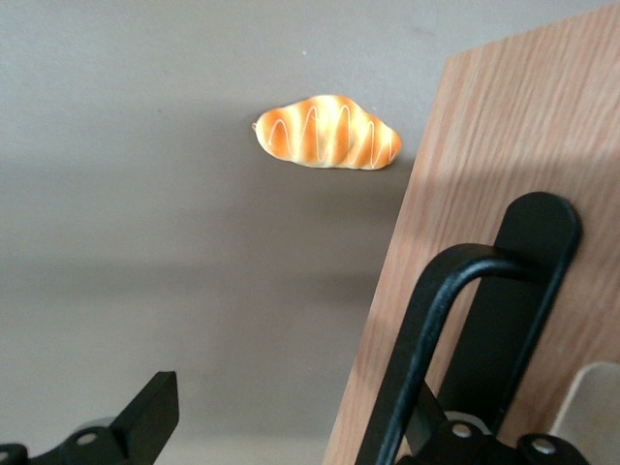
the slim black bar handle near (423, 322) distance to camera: 11.5 cm
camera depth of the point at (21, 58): 28.4 cm
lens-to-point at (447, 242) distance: 17.0 cm
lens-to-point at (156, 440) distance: 12.6 cm
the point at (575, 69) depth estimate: 12.6 cm
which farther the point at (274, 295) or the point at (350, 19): the point at (274, 295)
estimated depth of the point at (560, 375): 11.6 cm
